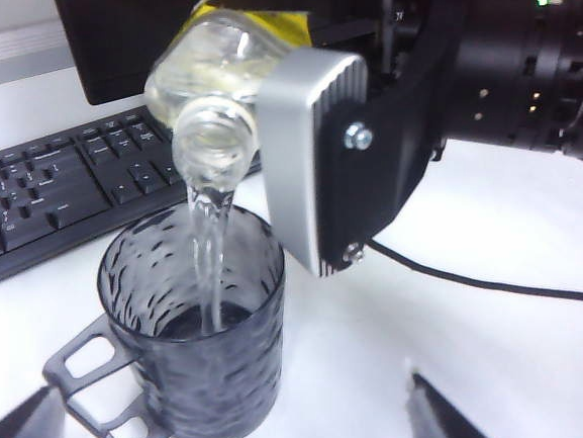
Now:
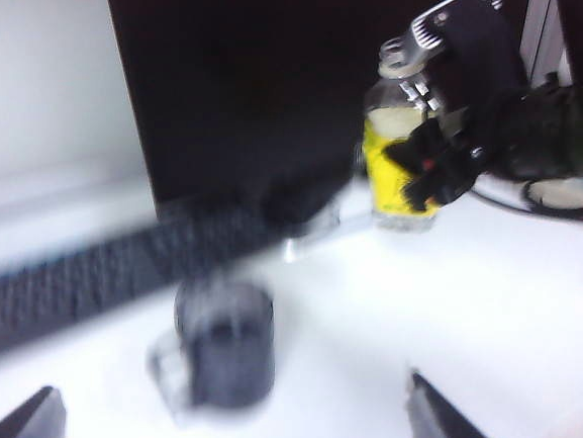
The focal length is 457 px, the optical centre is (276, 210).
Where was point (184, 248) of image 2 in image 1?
[139, 155]
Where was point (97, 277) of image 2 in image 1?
[6, 199]
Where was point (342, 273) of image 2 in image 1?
hidden
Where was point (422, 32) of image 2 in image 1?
out of view
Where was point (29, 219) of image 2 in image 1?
out of view
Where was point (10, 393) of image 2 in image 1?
out of view
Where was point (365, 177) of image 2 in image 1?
hidden
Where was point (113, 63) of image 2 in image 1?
out of view
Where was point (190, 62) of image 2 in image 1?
out of view
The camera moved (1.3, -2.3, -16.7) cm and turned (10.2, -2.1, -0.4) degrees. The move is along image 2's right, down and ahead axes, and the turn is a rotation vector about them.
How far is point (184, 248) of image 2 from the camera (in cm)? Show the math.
Same point in image 1: (139, 155)
Lens distortion: small
Without the rotation = (139, 155) rotated by (-10.2, 2.1, 0.4) degrees = (158, 236)
Parallax in x = 158 − 184 = -26 px
Pixels from centre = 158 − 276 = -118 px
Depth = (focal length × move right − pixels from centre × move ahead) / parallax = (457 × 1.3 − (-118) × (-16.7)) / (-26) = (594.1 − 1970.6) / (-26) = -1376.5 / (-26) = 52.9 cm
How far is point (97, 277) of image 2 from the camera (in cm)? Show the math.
Same point in image 1: (6, 199)
Lens distortion: small
Without the rotation = (6, 199) rotated by (-10.2, 2.1, 0.4) degrees = (25, 278)
Parallax in x = 25 − 97 = -72 px
Pixels from centre = 25 − 276 = -251 px
Depth = (focal length × move right − pixels from centre × move ahead) / parallax = (457 × 1.3 − (-251) × (-16.7)) / (-72) = (594.1 − 4191.7) / (-72) = -3597.6 / (-72) = 50.0 cm
